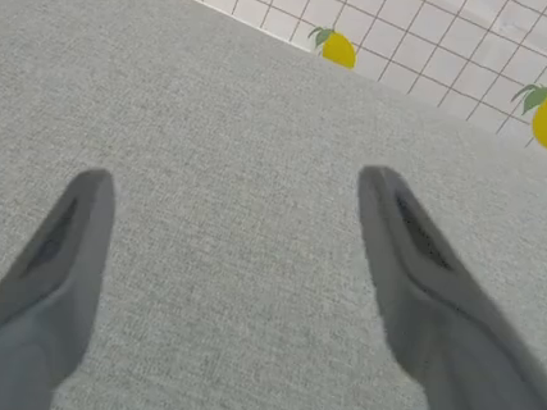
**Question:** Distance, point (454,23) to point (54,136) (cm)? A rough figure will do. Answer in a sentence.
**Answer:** As the crow flies, point (454,23) to point (54,136) is 75 cm.

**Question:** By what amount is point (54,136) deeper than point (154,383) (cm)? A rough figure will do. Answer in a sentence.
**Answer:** Taking point (154,383) as the reference, point (54,136) is farther away by 6 cm.

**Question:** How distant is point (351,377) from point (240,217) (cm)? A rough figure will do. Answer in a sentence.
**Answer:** The distance of point (240,217) from point (351,377) is about 8 cm.

